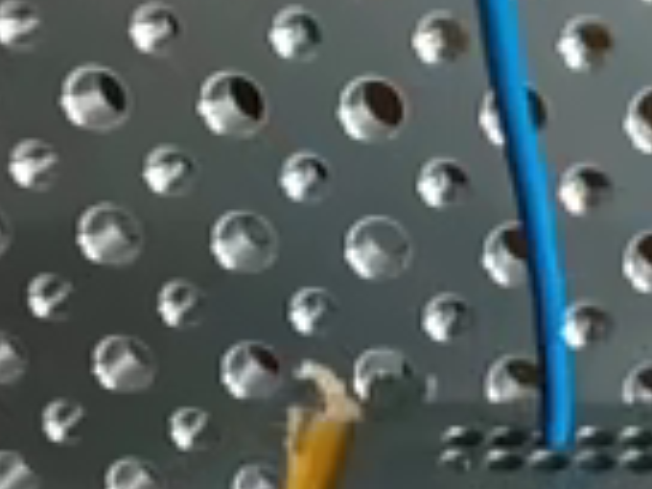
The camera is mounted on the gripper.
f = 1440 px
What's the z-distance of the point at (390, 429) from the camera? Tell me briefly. Estimated at 13.1 centimeters.
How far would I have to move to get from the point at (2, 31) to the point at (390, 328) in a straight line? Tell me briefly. I'd say 6.8 centimeters.
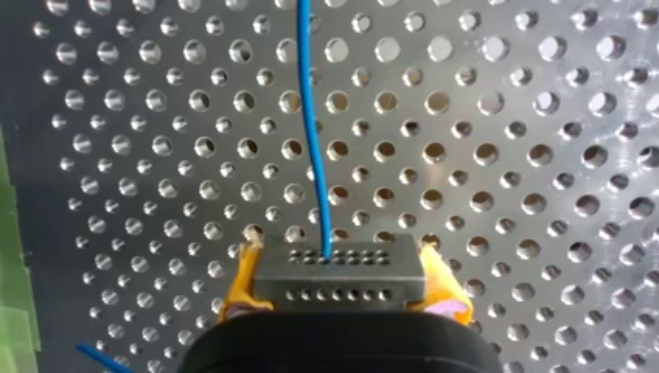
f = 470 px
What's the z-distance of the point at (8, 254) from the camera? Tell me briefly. Estimated at 24.4 centimeters.
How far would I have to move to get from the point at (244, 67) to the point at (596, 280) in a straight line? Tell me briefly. I'd say 17.1 centimeters.
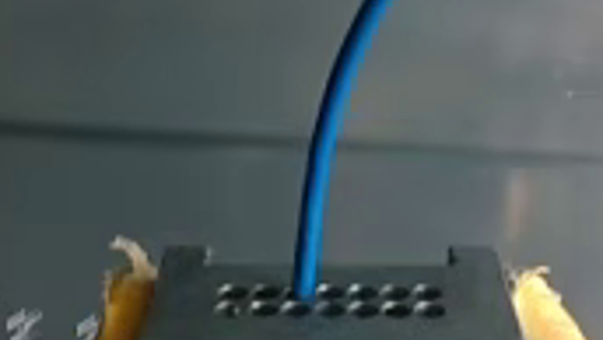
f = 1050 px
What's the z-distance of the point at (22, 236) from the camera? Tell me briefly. Estimated at 28.6 centimeters.
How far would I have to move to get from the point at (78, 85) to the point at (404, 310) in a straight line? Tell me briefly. I'd say 17.7 centimeters.
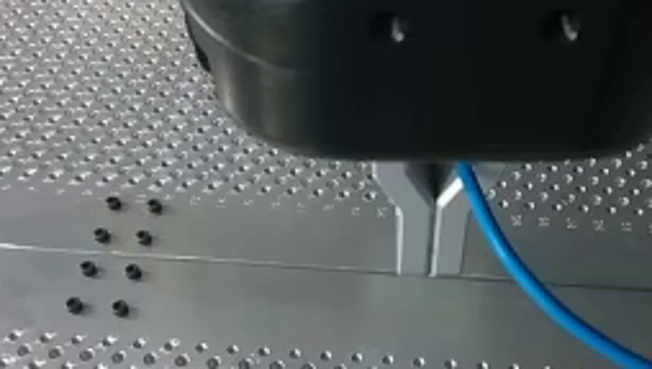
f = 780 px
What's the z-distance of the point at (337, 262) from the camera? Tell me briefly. Estimated at 54.3 centimeters.
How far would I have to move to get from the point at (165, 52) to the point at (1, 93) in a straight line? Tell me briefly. I'd say 13.9 centimeters.
